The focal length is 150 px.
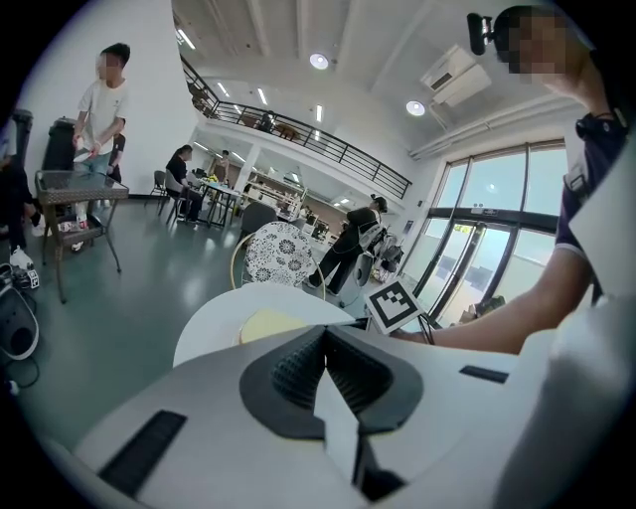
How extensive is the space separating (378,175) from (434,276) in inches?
136.46

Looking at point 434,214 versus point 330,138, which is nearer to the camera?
point 434,214

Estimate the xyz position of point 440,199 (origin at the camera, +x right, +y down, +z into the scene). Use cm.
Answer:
(338.1, -153.2, 340.8)

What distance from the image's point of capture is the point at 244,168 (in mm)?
3939

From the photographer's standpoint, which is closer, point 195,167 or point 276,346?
point 276,346

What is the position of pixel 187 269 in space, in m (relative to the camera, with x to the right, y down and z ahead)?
(-1.306, 0.159, 1.190)

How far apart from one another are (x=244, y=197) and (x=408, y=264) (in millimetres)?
5302

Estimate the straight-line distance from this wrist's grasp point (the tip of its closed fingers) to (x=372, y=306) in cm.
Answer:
11.7

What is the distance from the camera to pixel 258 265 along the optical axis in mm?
739

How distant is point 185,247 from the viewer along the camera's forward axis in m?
1.482

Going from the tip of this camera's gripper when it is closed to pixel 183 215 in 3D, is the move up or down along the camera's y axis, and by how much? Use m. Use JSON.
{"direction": "up", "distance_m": 0.688}

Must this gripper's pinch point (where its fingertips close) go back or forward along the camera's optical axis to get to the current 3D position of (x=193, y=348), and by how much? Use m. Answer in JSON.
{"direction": "forward", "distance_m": 0.064}

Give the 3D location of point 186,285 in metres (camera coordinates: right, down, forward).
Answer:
(-1.149, 0.276, 1.024)

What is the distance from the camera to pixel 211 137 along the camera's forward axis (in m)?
3.698

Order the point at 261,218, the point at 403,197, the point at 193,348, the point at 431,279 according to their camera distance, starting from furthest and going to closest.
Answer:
1. the point at 403,197
2. the point at 431,279
3. the point at 261,218
4. the point at 193,348

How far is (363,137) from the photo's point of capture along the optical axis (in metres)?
3.933

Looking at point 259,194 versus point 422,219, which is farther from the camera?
point 259,194

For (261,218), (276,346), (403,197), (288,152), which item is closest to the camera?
(276,346)

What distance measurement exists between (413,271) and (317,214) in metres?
3.916

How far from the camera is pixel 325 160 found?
3997 mm

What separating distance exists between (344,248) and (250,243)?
55.11 inches

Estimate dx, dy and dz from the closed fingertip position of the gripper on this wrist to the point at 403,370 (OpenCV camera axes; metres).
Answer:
(0.029, -0.002, -0.059)

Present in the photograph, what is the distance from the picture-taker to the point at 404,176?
4351 mm

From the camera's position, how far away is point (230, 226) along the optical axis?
9.546ft

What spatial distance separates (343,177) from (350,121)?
1.892 metres

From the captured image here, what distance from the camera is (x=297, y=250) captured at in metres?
0.883

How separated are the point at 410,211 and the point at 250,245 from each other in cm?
479.7
